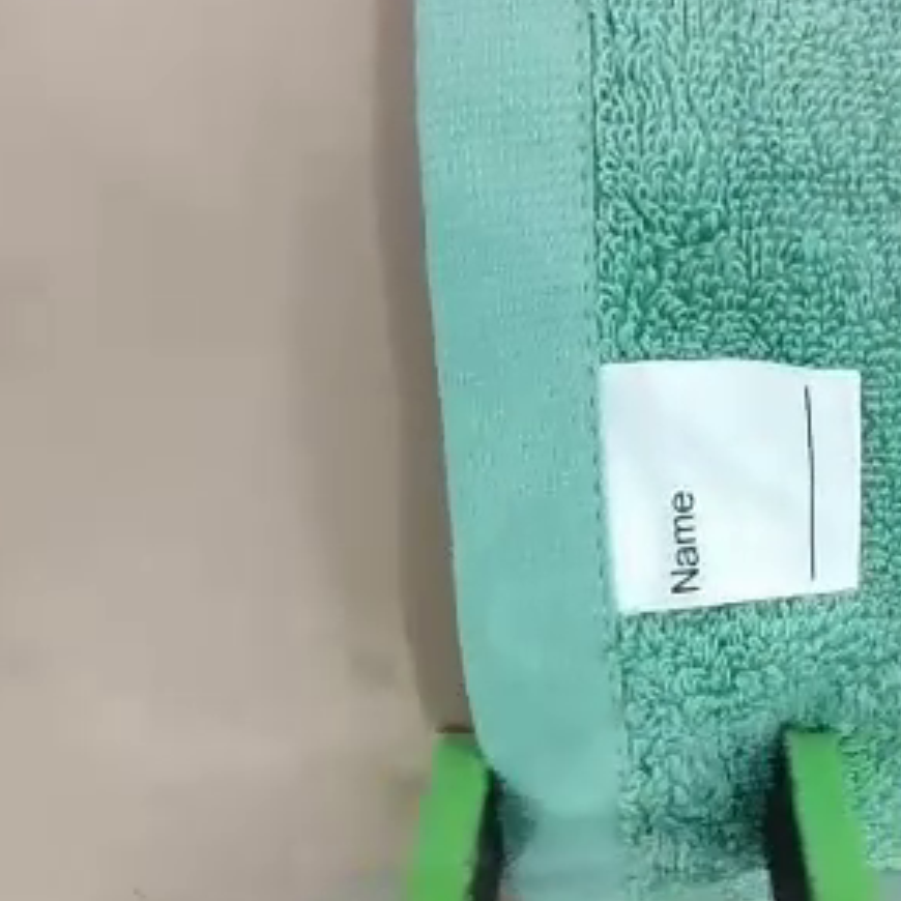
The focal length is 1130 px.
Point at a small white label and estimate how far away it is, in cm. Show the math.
Location: (734, 458)
Opposite edges: (607, 486), (859, 486)
Apparent size = 859 - 607 = 252 px
Physical size ~ 3.1 cm
Depth = focal length * physical size / apparent size = 1130 * 3.1 / 252 = 13.9 cm
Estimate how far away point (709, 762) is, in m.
0.149
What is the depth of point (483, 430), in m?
0.133
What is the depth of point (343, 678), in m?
0.148
